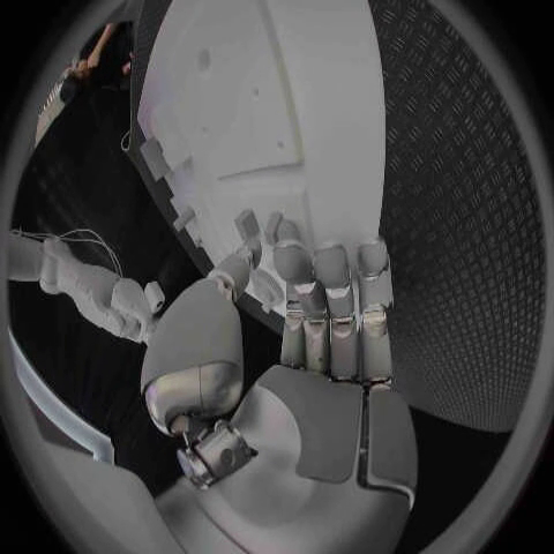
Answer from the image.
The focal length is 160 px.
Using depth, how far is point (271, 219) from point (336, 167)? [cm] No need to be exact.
6

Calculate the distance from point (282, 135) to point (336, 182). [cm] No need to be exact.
4

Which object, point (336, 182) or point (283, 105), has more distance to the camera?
point (336, 182)

